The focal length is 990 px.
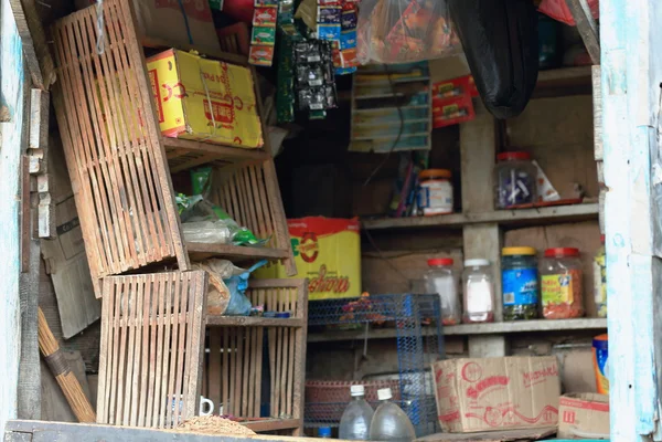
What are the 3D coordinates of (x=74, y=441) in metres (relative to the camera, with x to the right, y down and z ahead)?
(-0.92, 0.79, 3.53)

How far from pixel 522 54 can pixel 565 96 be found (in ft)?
4.50

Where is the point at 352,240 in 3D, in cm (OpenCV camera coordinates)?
(11, 10, 493)

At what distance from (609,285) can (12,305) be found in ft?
7.53

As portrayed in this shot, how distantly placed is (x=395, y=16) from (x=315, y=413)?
185 cm

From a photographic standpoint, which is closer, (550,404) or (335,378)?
(550,404)

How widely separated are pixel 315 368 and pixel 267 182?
4.83 feet

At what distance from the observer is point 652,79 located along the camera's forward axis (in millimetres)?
2541

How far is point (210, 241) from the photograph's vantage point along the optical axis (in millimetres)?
3898

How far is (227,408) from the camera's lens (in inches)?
164

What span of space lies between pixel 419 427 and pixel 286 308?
813mm

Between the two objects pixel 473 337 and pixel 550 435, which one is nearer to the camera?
pixel 550 435

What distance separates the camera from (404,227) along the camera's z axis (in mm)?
5160

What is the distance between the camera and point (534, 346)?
496 cm

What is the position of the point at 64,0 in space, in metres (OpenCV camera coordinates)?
(-1.14, -0.94, 4.21)

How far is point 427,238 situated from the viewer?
5.36 meters

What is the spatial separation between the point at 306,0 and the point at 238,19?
36cm

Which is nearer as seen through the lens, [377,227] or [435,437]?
[435,437]

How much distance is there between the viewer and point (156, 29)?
405cm

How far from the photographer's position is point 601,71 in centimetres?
257

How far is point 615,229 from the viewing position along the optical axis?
98.7 inches
